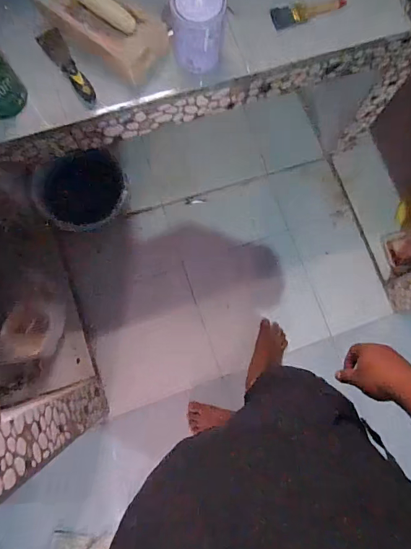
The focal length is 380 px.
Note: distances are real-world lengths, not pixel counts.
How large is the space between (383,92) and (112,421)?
1.288m

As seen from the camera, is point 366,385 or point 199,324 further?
point 199,324

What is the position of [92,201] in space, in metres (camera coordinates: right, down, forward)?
(-0.329, -0.212, 1.096)

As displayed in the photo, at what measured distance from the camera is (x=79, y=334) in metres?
1.201

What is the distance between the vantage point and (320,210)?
4.274 ft

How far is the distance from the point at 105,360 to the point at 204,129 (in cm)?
84.1

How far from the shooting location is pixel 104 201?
43.87 inches

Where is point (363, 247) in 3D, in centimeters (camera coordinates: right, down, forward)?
(54.7, -9.4, 130.0)

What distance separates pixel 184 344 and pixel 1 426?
761 mm

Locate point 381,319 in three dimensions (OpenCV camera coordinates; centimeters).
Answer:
(58.9, 15.0, 126.0)

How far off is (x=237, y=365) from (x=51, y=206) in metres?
0.785

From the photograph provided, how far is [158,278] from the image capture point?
130.7 cm

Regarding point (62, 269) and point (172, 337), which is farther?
point (172, 337)

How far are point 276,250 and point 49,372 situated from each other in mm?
822

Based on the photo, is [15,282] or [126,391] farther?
[126,391]

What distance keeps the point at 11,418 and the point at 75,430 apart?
281 millimetres

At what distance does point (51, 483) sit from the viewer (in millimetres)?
1190

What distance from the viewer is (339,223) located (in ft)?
4.266

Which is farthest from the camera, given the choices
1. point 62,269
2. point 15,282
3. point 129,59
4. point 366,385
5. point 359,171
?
point 359,171

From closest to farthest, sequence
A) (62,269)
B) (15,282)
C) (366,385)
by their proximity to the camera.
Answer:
1. (366,385)
2. (15,282)
3. (62,269)

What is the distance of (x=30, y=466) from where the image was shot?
662mm

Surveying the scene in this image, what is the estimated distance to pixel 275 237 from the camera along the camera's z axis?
129.9cm

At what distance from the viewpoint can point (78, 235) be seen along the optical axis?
3.777ft
